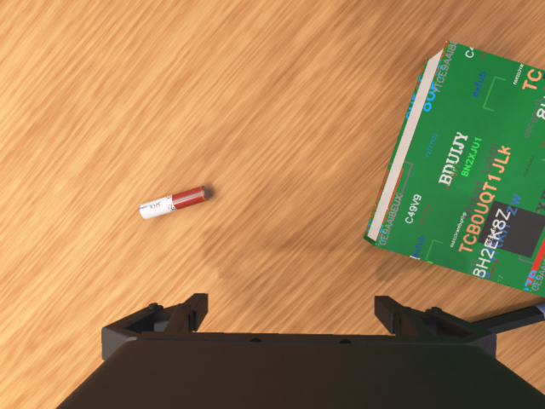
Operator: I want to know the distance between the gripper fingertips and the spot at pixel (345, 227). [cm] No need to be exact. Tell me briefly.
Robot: Around 6 cm to the spot at pixel (345, 227).
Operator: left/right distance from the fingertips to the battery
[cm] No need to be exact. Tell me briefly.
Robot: Just about 7 cm left.
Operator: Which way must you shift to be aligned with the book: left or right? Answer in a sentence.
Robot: I'd say right.
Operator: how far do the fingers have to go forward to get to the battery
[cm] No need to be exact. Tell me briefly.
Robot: 1 cm ahead.
